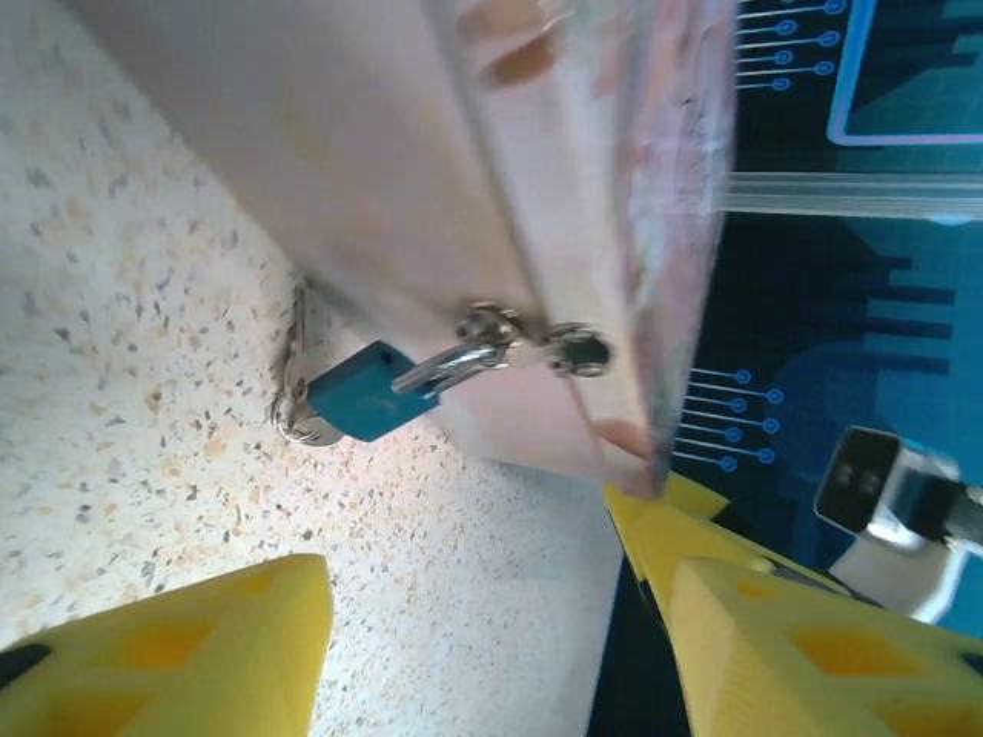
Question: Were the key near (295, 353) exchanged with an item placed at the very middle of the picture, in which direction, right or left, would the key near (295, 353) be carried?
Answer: right

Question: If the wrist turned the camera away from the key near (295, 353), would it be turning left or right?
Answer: right

